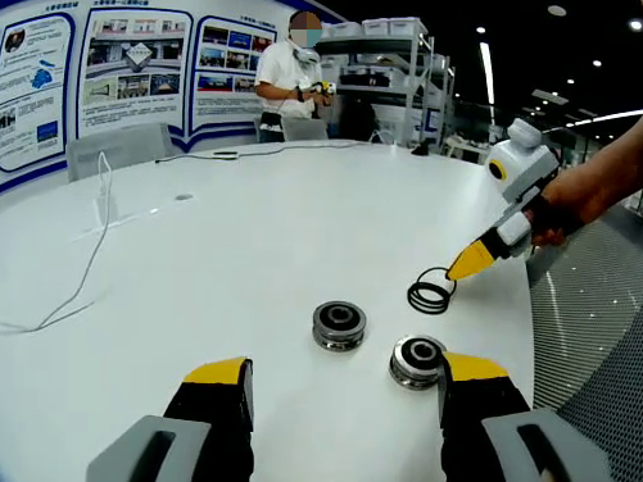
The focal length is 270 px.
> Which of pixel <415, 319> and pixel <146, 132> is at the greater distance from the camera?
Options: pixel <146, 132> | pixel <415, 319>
pixel <146, 132>
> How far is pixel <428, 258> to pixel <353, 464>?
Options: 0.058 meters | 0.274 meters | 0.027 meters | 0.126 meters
0.274 meters
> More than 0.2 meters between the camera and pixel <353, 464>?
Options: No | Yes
No
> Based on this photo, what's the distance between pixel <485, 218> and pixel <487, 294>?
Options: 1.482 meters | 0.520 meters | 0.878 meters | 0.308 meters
0.308 meters
